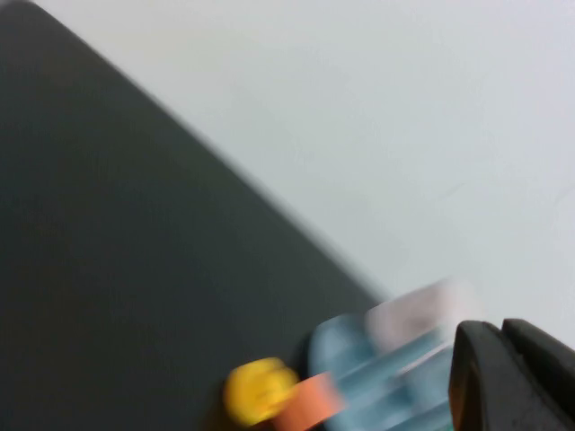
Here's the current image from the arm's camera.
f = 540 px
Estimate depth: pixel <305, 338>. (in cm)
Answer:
60.0
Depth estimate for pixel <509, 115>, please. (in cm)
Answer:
67.9
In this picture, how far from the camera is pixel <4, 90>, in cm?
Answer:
47.0
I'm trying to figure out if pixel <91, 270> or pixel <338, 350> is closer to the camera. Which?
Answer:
pixel <91, 270>
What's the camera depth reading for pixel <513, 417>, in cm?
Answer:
7.7
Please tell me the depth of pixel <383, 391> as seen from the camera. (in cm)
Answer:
60.3
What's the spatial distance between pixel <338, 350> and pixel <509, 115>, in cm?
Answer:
35.6
